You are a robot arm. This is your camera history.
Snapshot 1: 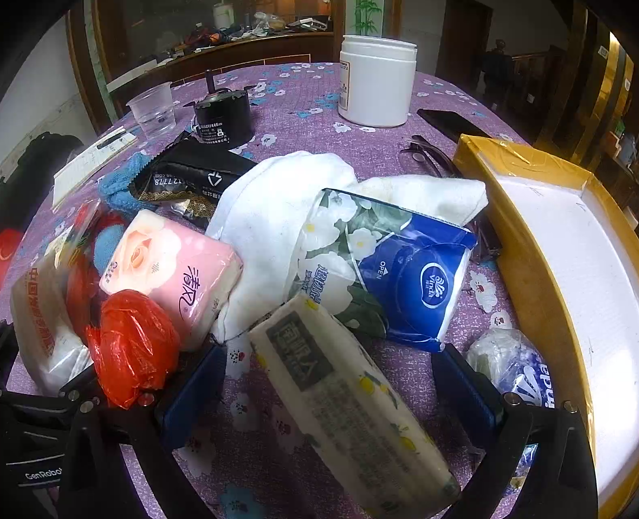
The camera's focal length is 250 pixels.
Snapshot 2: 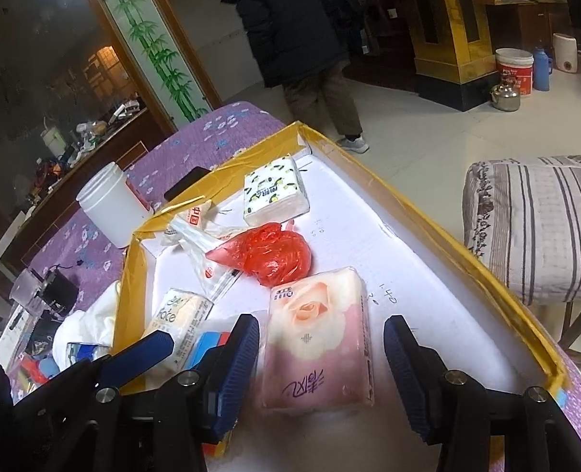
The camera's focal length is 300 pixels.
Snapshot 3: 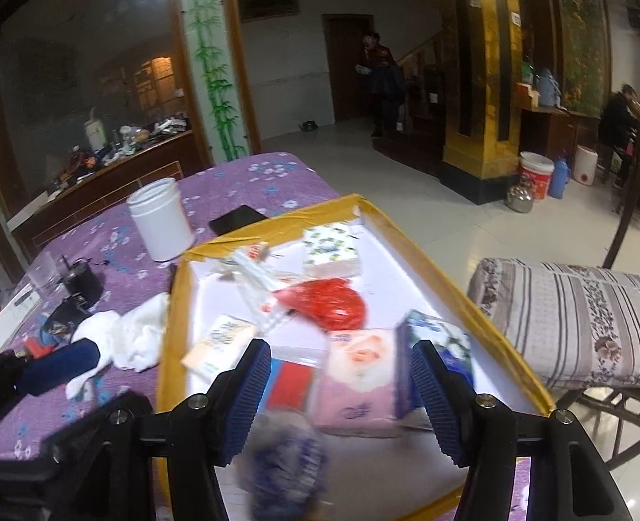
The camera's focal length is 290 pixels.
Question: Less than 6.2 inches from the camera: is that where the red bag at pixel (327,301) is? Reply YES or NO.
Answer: NO

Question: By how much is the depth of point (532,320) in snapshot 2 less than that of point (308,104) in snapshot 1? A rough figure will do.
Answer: 8 inches

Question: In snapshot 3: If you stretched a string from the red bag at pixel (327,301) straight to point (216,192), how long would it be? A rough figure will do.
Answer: about 18 inches

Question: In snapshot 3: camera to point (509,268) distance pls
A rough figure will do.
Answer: about 19 inches

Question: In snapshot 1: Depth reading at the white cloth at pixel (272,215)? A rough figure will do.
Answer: about 4 inches

